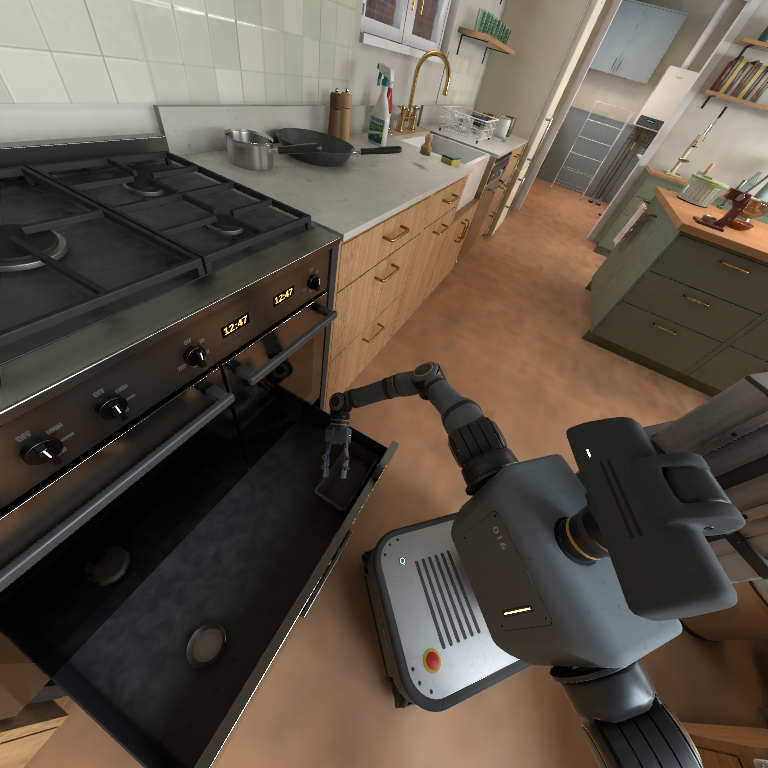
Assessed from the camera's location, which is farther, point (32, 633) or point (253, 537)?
point (253, 537)

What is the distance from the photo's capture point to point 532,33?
8.053 ft

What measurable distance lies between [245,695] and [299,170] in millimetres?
1419

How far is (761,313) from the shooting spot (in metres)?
1.85

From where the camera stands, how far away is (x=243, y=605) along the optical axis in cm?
87.4

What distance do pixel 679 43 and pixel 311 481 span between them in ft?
26.81

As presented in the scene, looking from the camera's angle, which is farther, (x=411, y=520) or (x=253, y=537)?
(x=411, y=520)

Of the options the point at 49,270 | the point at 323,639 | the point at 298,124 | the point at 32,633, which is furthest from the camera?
the point at 298,124

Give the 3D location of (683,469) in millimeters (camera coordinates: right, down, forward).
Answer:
(316, 90, 323)

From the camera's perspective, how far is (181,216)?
26.43 inches

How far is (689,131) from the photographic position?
328.9 cm

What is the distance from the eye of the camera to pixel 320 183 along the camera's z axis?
976 mm

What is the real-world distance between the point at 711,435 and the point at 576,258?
4.10 meters

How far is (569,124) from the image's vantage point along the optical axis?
574.2 cm

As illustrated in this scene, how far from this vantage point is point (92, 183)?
2.057 feet

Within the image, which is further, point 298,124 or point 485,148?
point 485,148

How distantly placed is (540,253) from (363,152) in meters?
3.11

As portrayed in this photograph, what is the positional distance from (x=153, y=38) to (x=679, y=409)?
3.09 metres

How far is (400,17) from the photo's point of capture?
1541mm

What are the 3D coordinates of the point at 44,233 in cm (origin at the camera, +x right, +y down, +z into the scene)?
(-56.6, -25.1, 51.2)

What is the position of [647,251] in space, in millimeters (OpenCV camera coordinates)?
(1804, -907, 2100)

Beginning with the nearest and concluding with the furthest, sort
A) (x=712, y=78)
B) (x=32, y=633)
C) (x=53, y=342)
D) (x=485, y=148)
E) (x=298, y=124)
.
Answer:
(x=53, y=342), (x=32, y=633), (x=298, y=124), (x=485, y=148), (x=712, y=78)

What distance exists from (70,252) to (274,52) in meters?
1.01
